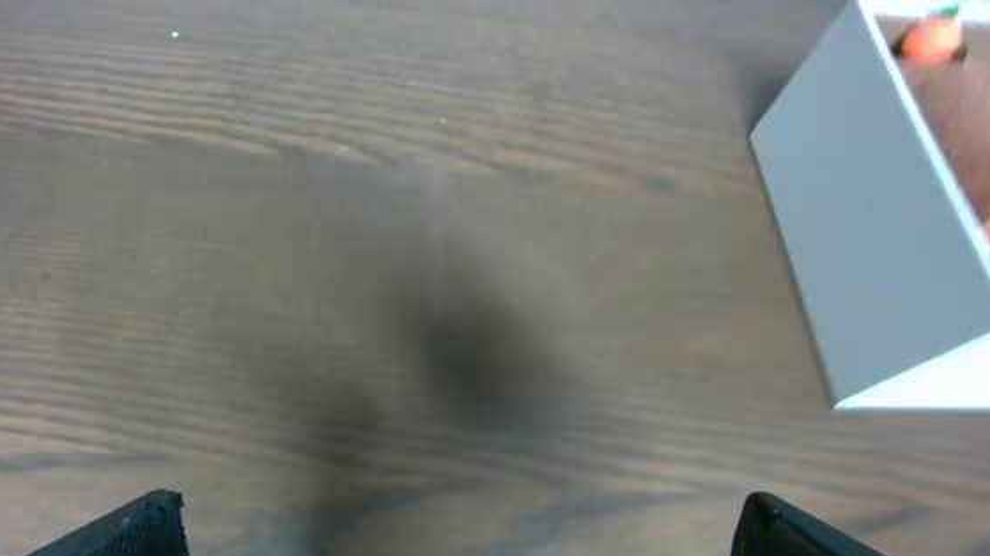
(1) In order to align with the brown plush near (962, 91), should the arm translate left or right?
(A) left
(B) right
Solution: B
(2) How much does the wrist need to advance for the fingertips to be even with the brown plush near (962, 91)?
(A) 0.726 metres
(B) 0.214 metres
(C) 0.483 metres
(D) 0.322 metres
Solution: B
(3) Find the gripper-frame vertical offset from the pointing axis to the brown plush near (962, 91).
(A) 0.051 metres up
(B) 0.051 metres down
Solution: A
